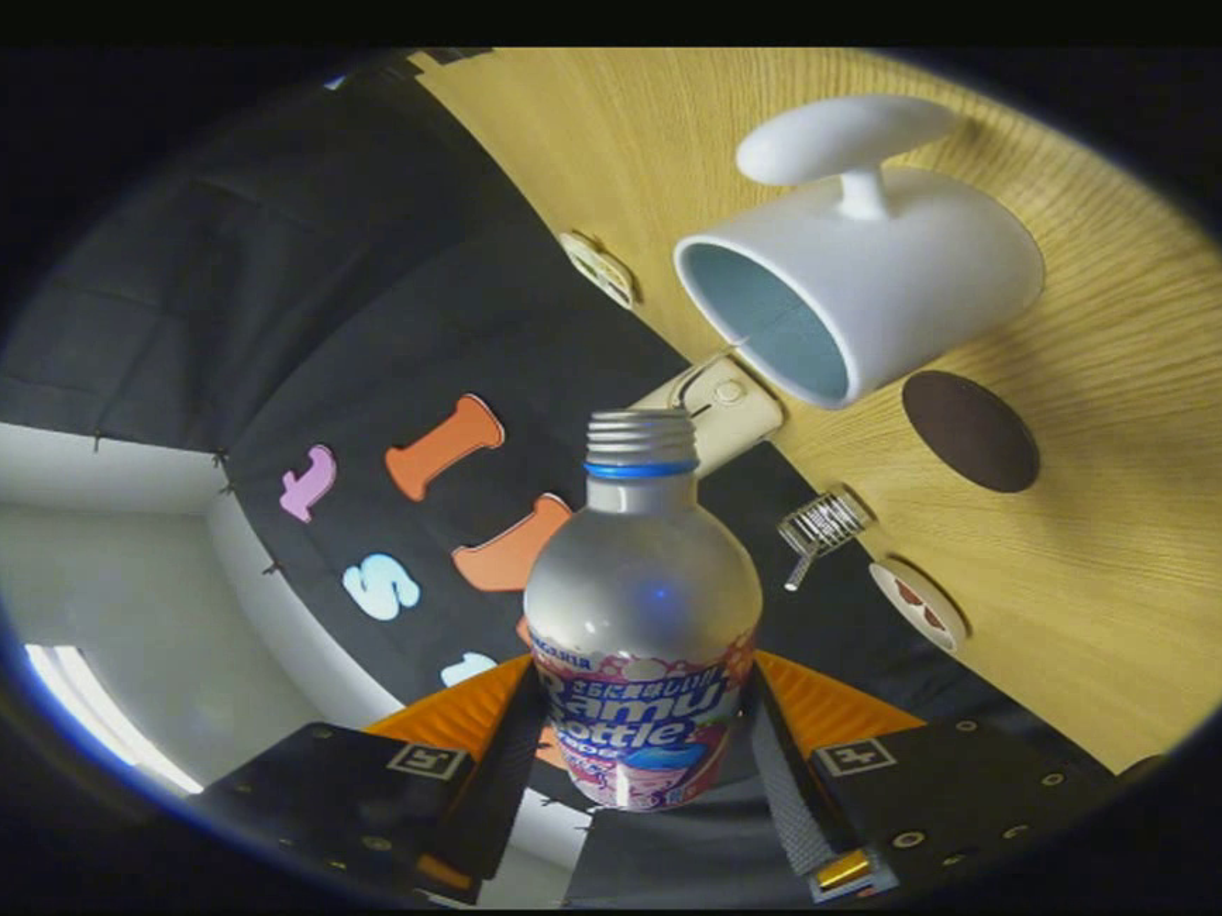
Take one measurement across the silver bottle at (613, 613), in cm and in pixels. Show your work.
True size: about 5.9 cm
Opposite edges: (529, 628), (760, 588)
Size in the image = sqrt((760 - 529)^2 + (628 - 588)^2) = 234 px
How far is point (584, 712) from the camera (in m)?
0.11
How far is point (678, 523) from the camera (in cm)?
11.0
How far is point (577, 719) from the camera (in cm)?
11.1
